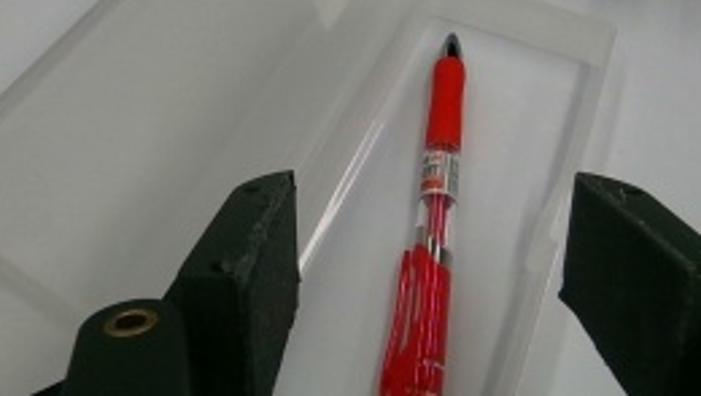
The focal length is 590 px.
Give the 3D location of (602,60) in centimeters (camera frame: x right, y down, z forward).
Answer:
(9.8, -5.3, 22.0)

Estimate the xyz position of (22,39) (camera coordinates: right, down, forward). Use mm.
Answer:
(-126, -61, 229)

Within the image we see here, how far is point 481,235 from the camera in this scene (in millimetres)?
182

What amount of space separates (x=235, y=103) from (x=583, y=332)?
0.383 feet

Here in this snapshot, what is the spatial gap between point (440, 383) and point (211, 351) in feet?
0.31

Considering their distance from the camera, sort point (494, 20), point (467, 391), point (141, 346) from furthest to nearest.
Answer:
point (494, 20) → point (467, 391) → point (141, 346)

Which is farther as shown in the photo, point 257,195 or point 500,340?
point 500,340

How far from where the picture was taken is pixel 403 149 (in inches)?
7.87

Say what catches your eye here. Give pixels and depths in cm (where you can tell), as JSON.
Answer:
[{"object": "glossy red plastic pen", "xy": [427, 259], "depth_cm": 16.7}, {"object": "clear frosted plastic pencil case", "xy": [219, 138]}]

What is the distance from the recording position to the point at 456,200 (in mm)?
180

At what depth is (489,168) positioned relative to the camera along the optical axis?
7.68 inches

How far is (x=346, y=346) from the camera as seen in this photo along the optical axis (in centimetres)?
16.5

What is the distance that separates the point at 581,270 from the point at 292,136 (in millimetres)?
110

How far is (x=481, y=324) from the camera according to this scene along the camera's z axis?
167 millimetres

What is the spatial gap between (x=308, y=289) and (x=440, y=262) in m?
0.04

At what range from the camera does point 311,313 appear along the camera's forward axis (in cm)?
17.0

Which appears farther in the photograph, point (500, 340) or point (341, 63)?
point (341, 63)

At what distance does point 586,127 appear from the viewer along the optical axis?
204 millimetres
